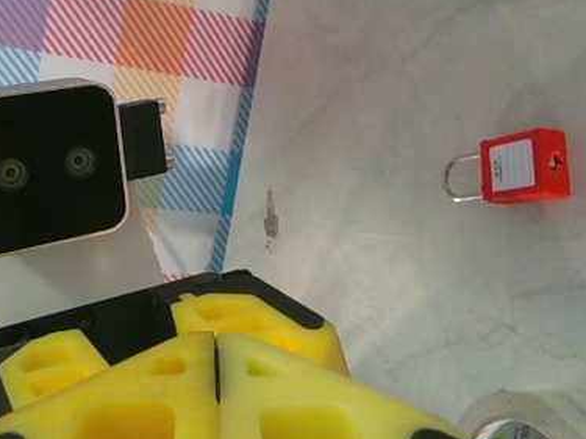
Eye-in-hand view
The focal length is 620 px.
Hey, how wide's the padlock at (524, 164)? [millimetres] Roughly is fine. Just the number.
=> 39
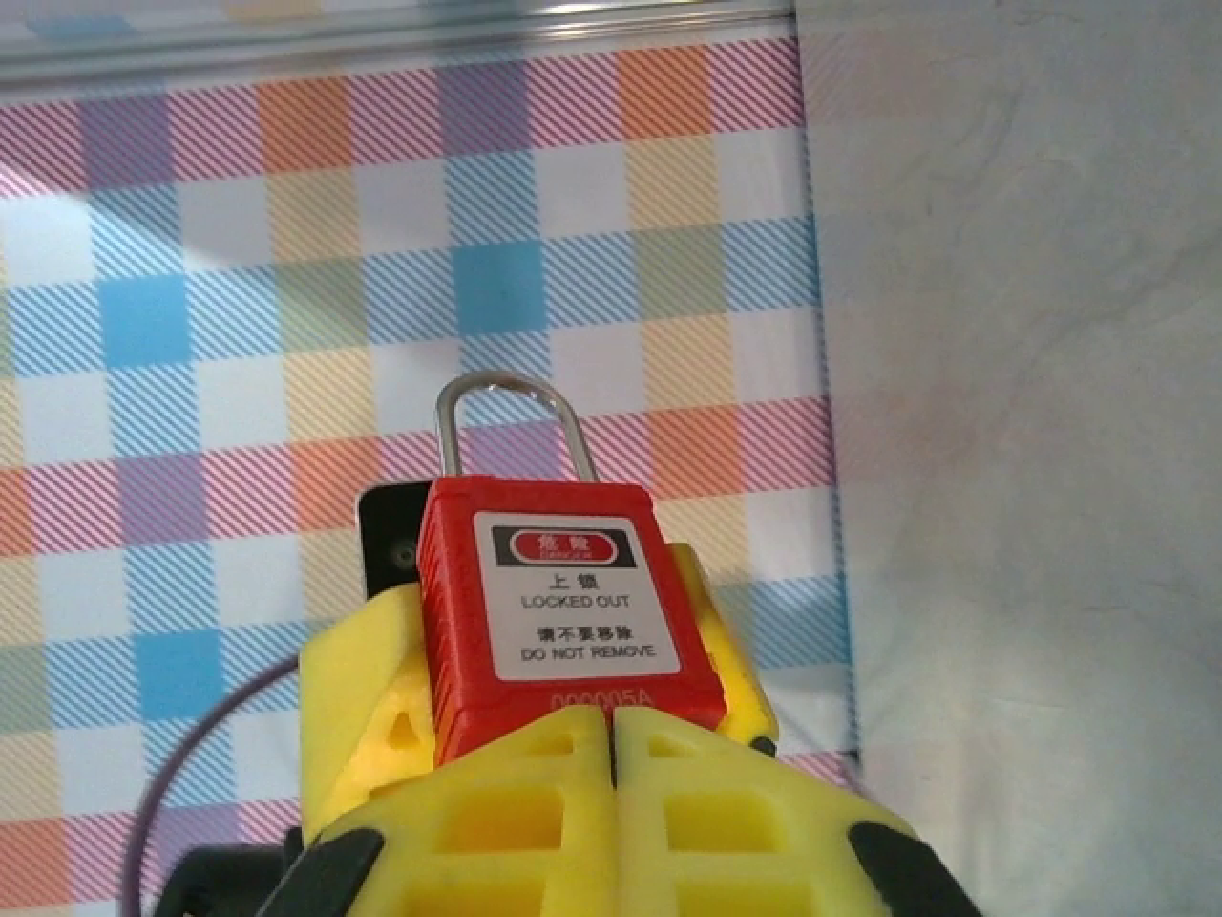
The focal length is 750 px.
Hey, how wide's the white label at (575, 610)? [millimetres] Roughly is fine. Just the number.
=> 26
